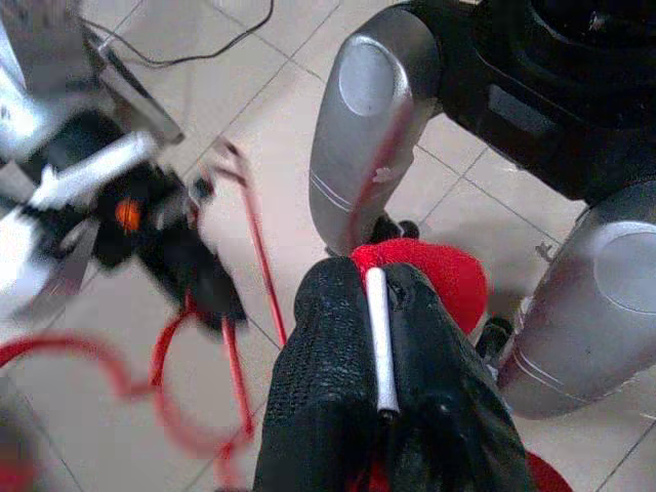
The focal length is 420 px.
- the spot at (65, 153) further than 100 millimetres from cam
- Yes.
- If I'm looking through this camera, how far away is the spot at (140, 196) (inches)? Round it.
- 9 inches.
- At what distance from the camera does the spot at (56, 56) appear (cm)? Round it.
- 21 centimetres.
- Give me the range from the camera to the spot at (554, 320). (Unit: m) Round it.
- 0.31 metres.
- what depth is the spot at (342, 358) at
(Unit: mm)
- 61 millimetres.
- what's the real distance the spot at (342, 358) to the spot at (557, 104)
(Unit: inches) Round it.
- 11 inches.
